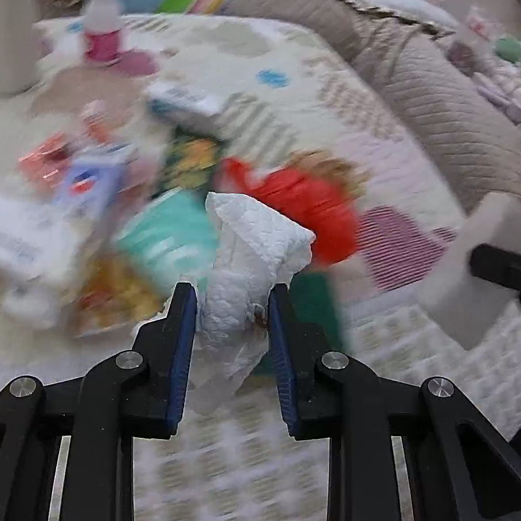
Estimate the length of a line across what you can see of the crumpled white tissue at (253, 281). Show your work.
Actual size ≈ 6.8 cm
Edges: (244, 381), (261, 203)
Apparent size = sqrt((261 - 244)^2 + (381 - 203)^2) = 179 px
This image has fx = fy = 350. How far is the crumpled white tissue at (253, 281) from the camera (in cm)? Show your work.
Depth = focal length * actual size / apparent size = 350 * 6.8 / 179 = 13.3 cm
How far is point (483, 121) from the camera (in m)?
0.798
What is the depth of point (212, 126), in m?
0.317
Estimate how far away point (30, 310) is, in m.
0.173
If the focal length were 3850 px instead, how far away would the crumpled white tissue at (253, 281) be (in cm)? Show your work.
Depth = focal length * actual size / apparent size = 3850 * 6.8 / 179 = 146.3 cm
